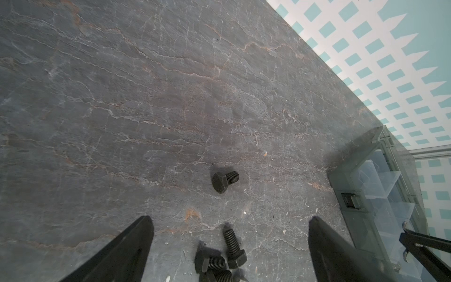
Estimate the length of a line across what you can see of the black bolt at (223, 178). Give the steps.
Real span ≈ 3.1 cm
Edge pixels: (214, 187), (233, 171)
Span in the image = √((233 − 214)² + (187 − 171)²) = 25 px
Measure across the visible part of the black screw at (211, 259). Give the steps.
Real span ≈ 3.3 cm
Edge pixels: (194, 262), (224, 258)
Span in the image = √((224 − 194)² + (262 − 258)²) = 30 px
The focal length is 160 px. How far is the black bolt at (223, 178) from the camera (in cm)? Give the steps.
Depth = focal length × real span / span in the image = 160 × 3.1 / 25 = 19.8 cm
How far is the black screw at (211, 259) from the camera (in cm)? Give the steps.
Depth = focal length × real span / span in the image = 160 × 3.3 / 30 = 17.6 cm
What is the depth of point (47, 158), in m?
0.137
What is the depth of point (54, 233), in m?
0.129
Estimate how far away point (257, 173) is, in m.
0.241
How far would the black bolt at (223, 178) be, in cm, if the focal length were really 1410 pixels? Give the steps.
Depth = focal length × real span / span in the image = 1410 × 3.1 / 25 = 174.8 cm
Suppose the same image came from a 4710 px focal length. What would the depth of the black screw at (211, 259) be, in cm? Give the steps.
Depth = focal length × real span / span in the image = 4710 × 3.3 / 30 = 518.1 cm
